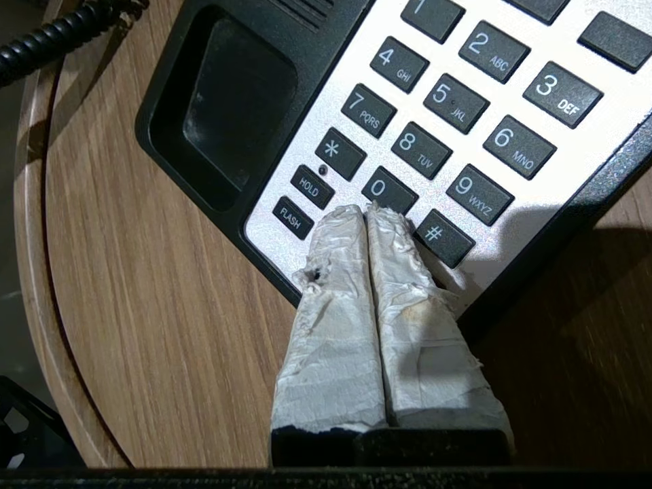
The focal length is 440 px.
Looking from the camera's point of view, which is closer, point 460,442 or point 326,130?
point 460,442

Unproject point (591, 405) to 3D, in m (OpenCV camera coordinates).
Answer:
(0.085, 0.052, 0.139)

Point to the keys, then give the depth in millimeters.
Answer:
[432,136], 127 millimeters

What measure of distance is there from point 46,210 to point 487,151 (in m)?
0.251

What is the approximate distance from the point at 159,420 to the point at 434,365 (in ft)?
0.606

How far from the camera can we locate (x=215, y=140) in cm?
18.1

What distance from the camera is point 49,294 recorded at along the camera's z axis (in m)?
0.255

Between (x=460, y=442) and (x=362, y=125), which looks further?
(x=362, y=125)

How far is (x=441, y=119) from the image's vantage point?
0.126m

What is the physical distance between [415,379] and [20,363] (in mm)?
538

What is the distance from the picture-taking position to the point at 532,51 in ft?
0.369

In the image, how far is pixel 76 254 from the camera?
0.812 feet

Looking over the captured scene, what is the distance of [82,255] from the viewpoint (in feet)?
0.805

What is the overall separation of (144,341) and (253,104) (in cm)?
13.5

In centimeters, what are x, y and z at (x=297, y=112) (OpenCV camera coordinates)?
(-1.0, -4.4, 14.8)

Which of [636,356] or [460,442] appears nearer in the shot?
[460,442]

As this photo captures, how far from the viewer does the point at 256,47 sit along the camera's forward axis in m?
0.160

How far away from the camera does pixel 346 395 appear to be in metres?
0.073
